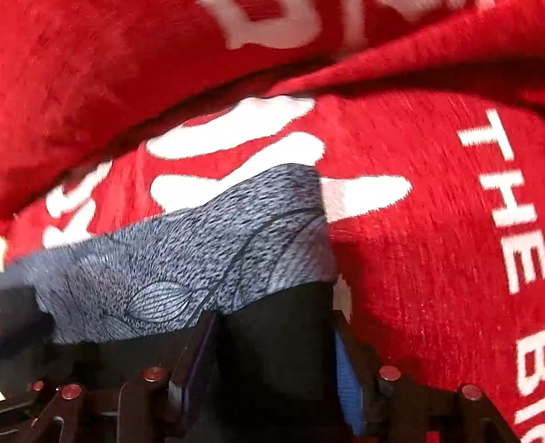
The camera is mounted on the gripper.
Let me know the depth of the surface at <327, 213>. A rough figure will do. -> The surface at <327, 213> sits about 6 inches away.
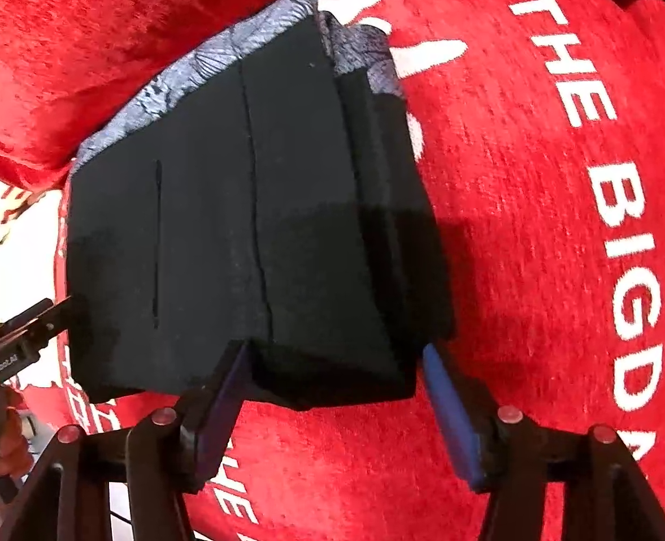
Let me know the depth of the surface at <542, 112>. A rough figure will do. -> The surface at <542, 112> sits about 6 inches away.
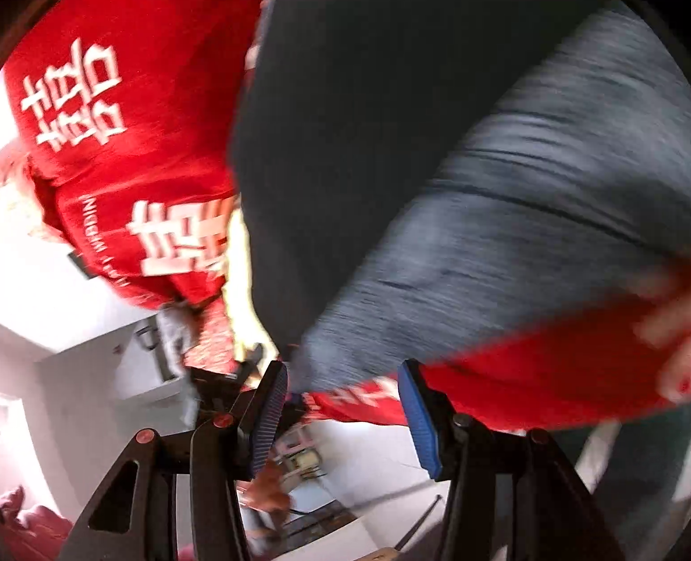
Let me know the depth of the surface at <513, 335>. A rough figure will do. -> The surface at <513, 335> sits about 4 inches away.
